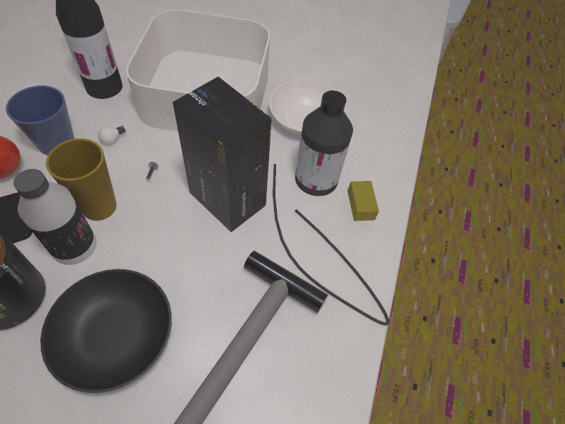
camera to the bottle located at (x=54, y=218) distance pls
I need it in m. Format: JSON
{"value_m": 0.473}
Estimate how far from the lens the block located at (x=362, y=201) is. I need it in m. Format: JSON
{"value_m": 0.611}
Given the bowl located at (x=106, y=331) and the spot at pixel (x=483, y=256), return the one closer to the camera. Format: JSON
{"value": "bowl located at (x=106, y=331)"}
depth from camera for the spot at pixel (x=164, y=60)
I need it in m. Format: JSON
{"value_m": 0.777}
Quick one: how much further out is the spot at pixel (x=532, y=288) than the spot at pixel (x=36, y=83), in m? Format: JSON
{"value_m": 0.635}
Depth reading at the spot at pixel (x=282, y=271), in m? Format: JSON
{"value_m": 0.541}
